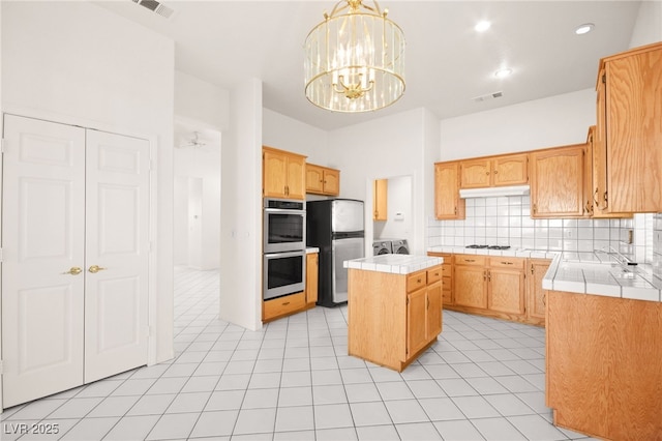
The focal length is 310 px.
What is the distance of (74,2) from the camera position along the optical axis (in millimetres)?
2379

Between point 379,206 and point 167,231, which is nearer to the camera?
point 167,231

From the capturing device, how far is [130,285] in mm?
2629

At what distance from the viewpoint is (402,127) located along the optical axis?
4777 millimetres

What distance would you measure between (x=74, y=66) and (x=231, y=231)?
7.12 ft

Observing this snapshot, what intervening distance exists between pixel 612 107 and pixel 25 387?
4128 millimetres

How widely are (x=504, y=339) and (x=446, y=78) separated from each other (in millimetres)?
3057

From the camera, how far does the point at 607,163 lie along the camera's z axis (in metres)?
1.77

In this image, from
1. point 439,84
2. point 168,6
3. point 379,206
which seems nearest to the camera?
point 168,6

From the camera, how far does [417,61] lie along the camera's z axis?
335cm

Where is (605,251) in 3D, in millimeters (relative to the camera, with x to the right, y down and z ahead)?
(3378, 375, 3795)

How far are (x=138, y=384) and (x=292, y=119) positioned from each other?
4.08 meters

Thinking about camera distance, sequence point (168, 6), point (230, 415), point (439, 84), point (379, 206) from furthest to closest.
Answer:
point (379, 206) → point (439, 84) → point (168, 6) → point (230, 415)

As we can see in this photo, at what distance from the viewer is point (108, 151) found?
251cm

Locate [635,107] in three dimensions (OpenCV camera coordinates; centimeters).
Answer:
(166, -62, 168)

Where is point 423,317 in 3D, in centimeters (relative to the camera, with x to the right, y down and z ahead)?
(85, 89, 283)

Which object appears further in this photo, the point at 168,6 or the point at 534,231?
the point at 534,231

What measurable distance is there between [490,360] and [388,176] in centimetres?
296

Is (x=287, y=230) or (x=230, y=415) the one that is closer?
(x=230, y=415)

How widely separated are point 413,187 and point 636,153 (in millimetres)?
2971

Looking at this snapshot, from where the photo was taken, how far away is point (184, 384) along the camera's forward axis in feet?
7.97

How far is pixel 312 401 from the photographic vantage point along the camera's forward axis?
85.9 inches

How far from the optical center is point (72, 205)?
2.33 meters
